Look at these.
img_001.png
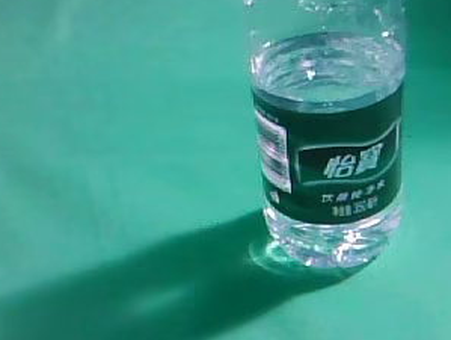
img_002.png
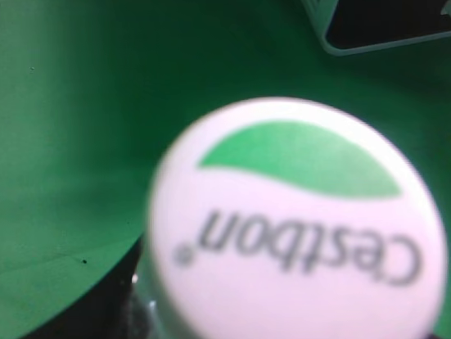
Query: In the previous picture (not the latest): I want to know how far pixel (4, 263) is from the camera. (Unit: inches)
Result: 13.6
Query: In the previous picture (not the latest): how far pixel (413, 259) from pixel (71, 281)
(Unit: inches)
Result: 5.9
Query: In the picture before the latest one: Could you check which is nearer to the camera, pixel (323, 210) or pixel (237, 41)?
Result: pixel (323, 210)
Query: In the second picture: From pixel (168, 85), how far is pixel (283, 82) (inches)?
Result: 5.1
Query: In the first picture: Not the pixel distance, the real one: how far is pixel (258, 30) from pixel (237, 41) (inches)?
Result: 9.2
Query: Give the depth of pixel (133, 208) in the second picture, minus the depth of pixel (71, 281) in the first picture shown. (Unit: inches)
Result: 2.5
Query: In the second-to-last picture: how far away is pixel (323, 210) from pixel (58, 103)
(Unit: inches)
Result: 8.9
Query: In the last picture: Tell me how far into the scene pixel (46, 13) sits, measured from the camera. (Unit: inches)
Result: 18.8
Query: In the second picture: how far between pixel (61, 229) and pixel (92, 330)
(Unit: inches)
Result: 13.4
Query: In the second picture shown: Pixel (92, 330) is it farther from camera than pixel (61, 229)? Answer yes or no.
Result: no
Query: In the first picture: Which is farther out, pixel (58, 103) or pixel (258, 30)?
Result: pixel (58, 103)
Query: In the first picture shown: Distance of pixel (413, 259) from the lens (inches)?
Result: 12.2
